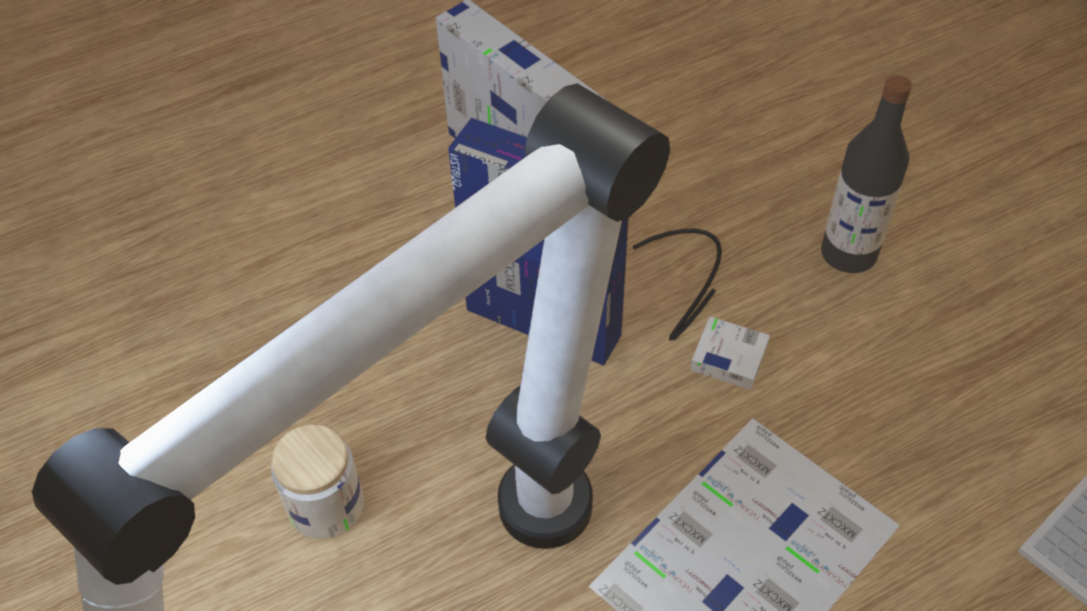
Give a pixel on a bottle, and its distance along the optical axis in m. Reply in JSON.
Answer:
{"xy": [869, 185], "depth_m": 1.459}

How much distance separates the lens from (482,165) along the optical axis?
132.0 centimetres

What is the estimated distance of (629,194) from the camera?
993 mm

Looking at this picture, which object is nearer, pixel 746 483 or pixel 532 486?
pixel 532 486

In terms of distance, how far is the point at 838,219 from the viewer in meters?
1.535

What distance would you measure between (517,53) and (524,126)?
94 millimetres

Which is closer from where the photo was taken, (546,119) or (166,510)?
(166,510)

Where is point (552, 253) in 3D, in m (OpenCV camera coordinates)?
(0.008, -0.046, 1.062)

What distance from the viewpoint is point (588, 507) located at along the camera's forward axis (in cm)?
135.5

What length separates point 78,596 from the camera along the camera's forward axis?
1.337 m

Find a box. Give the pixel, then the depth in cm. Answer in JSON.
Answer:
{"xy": [729, 353], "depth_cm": 148.9}

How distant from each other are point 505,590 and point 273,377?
51.4cm

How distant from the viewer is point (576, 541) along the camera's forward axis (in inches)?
53.81

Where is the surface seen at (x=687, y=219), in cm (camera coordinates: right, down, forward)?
(19.8, -11.9, 165.5)

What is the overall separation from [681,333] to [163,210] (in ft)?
2.436

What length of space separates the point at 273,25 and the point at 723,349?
92.6cm

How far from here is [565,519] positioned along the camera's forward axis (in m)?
1.345

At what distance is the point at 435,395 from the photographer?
148.9cm

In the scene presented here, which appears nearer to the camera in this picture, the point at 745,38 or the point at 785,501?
the point at 785,501
